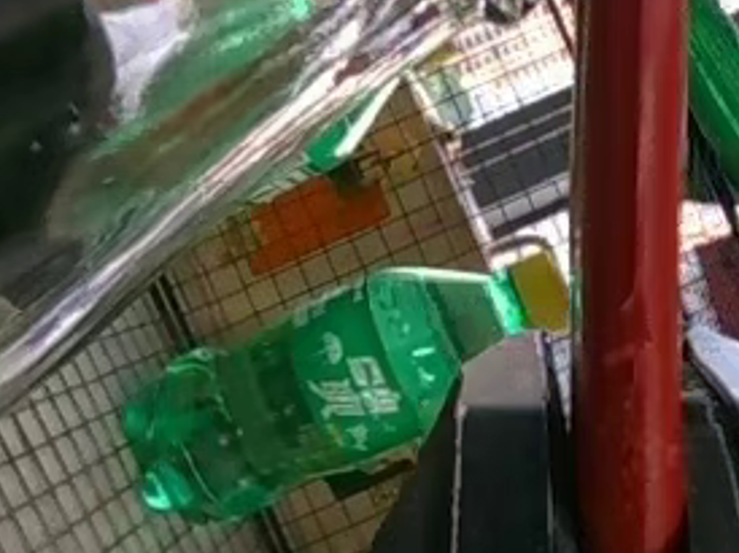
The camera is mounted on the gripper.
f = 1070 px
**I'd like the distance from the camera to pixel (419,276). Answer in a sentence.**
I'd say 36.9 cm.

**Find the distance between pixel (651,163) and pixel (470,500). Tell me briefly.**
Just about 2.5 cm.

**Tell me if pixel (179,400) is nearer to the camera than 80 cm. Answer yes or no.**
yes

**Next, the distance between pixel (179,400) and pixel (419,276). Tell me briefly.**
Close to 9.1 cm.

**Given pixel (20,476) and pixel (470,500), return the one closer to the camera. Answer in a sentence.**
That would be pixel (470,500).

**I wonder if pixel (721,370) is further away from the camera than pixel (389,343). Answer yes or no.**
no

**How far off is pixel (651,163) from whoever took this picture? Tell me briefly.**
6.2 cm, roughly.

